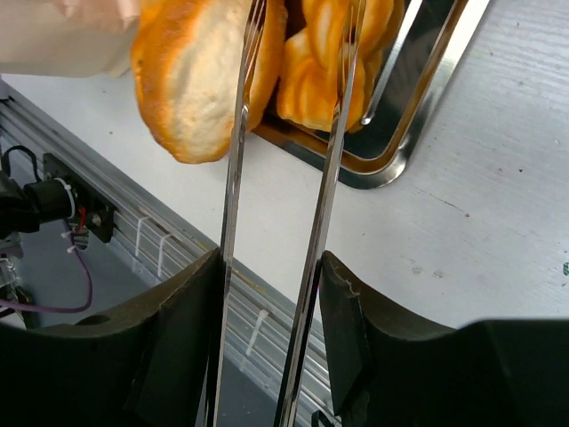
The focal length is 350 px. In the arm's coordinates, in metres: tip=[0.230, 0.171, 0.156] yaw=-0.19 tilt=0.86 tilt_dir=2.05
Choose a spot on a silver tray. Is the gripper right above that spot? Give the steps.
Silver tray: at (437, 28)
Going straight down, the gripper lands at: (386, 203)
Gap right in the picture ≈ 0.026 m
Gap up in the picture ≈ 0.114 m
Picture right, in the arm's axes = (cos(yaw), sin(yaw)) = (cos(-0.19), sin(-0.19)) = (0.982, -0.189)
Picture up, in the arm's axes = (-sin(yaw), cos(yaw)) = (0.189, 0.982)
Move = gap right · picture right + gap up · picture up = 0.026 · (0.982, -0.189) + 0.114 · (0.189, 0.982) = (0.047, 0.107) m
Target = tip + move = (0.230, 0.171) + (0.047, 0.107) = (0.277, 0.278) m
Distance to move = √(0.047² + 0.107²) = 0.117 m
Lined up (within 0.02 m)? 0.117 ≥ 0.02, so no
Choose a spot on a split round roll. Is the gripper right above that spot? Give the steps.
Split round roll: at (187, 51)
Going straight down, the gripper lands at: (386, 203)
Gap right in the picture ≈ -0.102 m
Gap up in the picture ≈ 0.101 m
Picture right, in the arm's axes = (cos(yaw), sin(yaw)) = (cos(-0.19), sin(-0.19)) = (0.982, -0.189)
Picture up, in the arm's axes = (-sin(yaw), cos(yaw)) = (0.189, 0.982)
Move = gap right · picture right + gap up · picture up = -0.102 · (0.982, -0.189) + 0.101 · (0.189, 0.982) = (-0.081, 0.118) m
Target = tip + move = (0.230, 0.171) + (-0.081, 0.118) = (0.149, 0.289) m
Distance to move = √((-0.081)² + 0.118²) = 0.143 m
Lined up (within 0.02 m)? 0.143 ≥ 0.02, so no
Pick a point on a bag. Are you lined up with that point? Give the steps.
Bag: at (50, 37)
Going straight down, the gripper lands at: (386, 203)
Gap right in the picture ≈ -0.244 m
Gap up in the picture ≈ 0.123 m
Picture right, in the arm's axes = (cos(yaw), sin(yaw)) = (cos(-0.19), sin(-0.19)) = (0.982, -0.189)
Picture up, in the arm's axes = (-sin(yaw), cos(yaw)) = (0.189, 0.982)
Move = gap right · picture right + gap up · picture up = -0.244 · (0.982, -0.189) + 0.123 · (0.189, 0.982) = (-0.216, 0.167) m
Target = tip + move = (0.230, 0.171) + (-0.216, 0.167) = (0.014, 0.338) m
Distance to move = √((-0.216)² + 0.167²) = 0.273 m
Lined up (within 0.02 m)? 0.273 ≥ 0.02, so no
